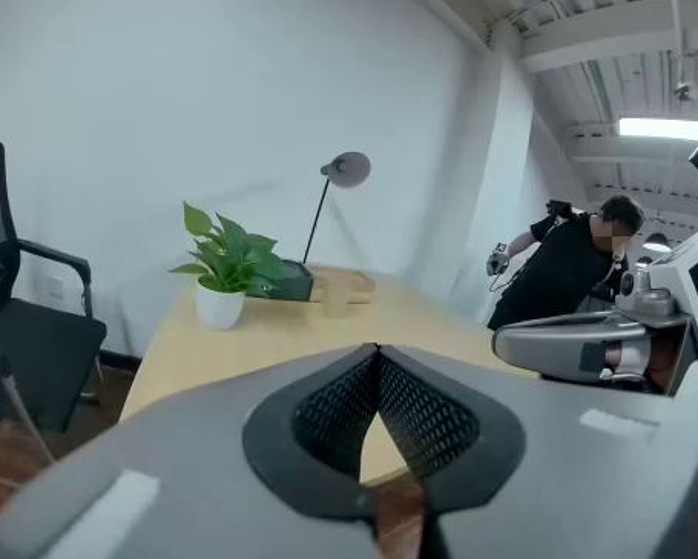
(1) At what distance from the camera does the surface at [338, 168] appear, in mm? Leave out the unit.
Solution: 734
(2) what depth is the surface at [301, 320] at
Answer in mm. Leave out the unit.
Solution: 558
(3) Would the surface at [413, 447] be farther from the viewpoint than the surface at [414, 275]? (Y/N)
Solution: N
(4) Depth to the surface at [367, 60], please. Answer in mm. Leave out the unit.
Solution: 876
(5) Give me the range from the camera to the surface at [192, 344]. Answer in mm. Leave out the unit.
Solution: 353
